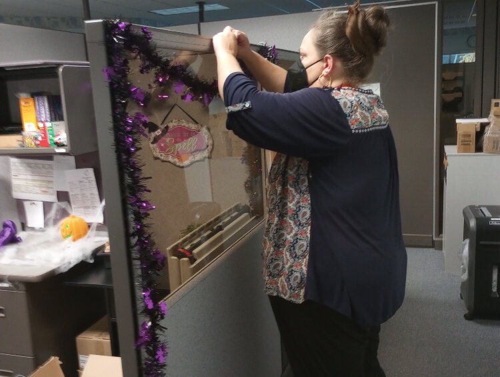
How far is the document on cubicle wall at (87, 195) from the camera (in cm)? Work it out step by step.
Edges: (80, 168), (91, 223)
Physical span ≈ 23.0 cm
Apparent span = √((91 − 80)² + (223 − 168)²) = 56 px
Focal length ≈ 470 px
Depth = focal length × physical span ÷ apparent span = 470 × 23.0 ÷ 56 = 193.0 cm
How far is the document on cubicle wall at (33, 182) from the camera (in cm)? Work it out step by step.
Edges: (10, 179), (54, 179)
Physical span ≈ 18.4 cm
Apparent span = 54 − 10 = 44 px
Depth = focal length × physical span ÷ apparent span = 470 × 18.4 ÷ 44 = 196.5 cm
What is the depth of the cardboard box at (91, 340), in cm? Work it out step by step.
Edges: (106, 316), (80, 371)
Physical span ≈ 23.2 cm
Apparent span = √((106 − 80)² + (371 − 316)²) = 61 px
Depth = focal length × physical span ÷ apparent span = 470 × 23.2 ÷ 61 = 178.8 cm
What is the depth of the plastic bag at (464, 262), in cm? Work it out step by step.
Edges: (464, 239), (463, 281)
Physical span ≈ 25.1 cm
Apparent span = √((464 − 463)² + (281 − 239)²) = 42 px
Depth = focal length × physical span ÷ apparent span = 470 × 25.1 ÷ 42 = 280.9 cm
